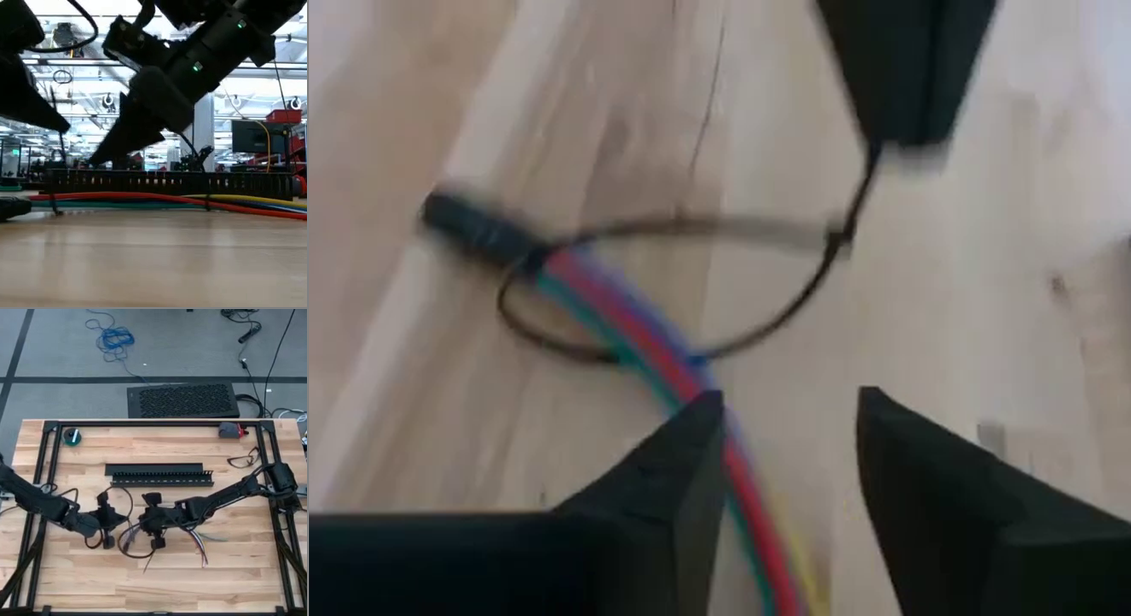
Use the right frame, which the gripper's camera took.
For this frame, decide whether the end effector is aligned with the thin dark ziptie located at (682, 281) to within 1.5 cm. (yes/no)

No

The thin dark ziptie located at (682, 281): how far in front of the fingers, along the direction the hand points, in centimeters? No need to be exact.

7

